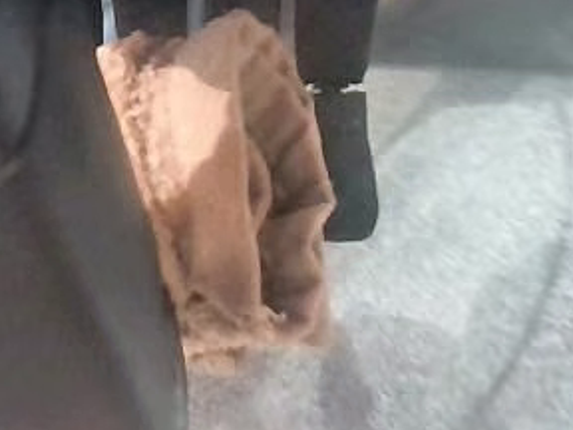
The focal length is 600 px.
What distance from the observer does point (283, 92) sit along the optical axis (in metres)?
0.102

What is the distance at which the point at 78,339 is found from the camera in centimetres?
6.8

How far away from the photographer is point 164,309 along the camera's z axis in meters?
0.081

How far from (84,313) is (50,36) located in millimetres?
31

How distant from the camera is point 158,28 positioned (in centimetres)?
10.8

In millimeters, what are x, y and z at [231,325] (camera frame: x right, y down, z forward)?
(-8, 16, 91)

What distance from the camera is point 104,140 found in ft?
0.215

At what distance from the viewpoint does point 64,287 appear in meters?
0.064

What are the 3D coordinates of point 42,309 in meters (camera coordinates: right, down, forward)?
(-0.027, 0.011, 0.064)

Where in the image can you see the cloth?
(227,186)

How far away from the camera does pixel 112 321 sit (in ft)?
0.229

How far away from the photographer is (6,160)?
54mm
